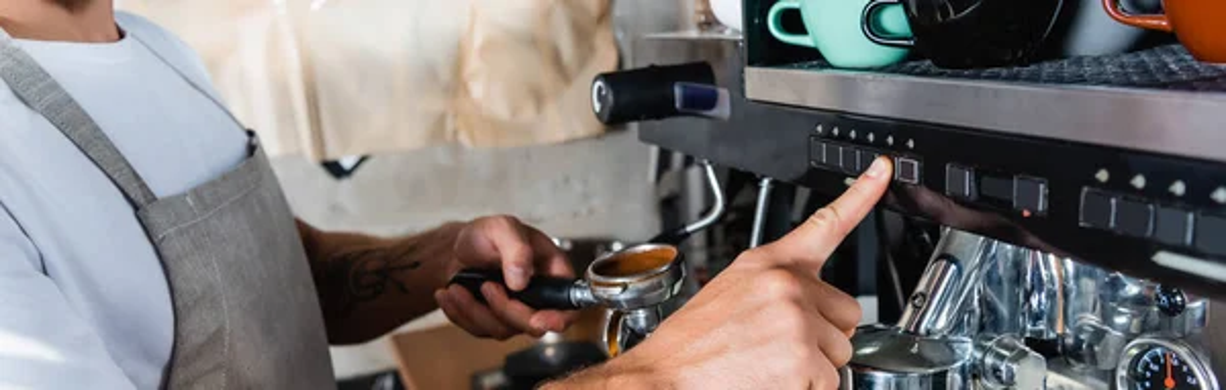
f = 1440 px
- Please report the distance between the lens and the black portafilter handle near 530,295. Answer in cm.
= 116.5
